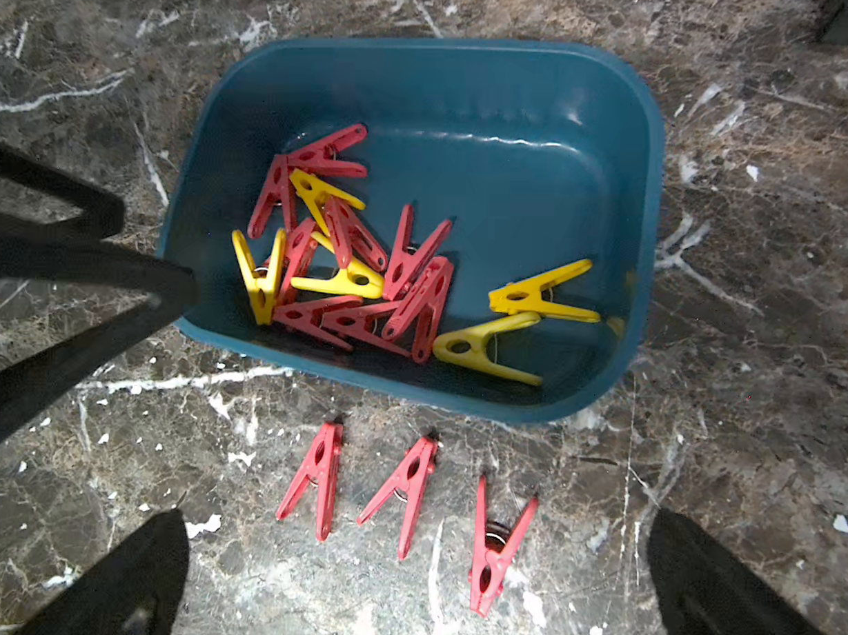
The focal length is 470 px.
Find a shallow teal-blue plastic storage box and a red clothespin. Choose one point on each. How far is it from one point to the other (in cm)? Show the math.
Shallow teal-blue plastic storage box: pixel (515, 140), depth ≈ 28.1 cm
Red clothespin: pixel (318, 471), depth ≈ 25.6 cm
Gap across the image ≈ 20.9 cm
Depth gap = 28.1 - 25.6 = 2.5 cm
Distance = √(gap across the image² + depth gap²) = √(20.9² + 2.5²) = 21.0 cm
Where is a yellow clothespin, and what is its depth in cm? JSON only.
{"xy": [515, 298], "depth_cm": 25.1}
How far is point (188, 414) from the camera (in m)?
0.299
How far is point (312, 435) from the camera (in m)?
0.274
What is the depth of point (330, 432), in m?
0.259
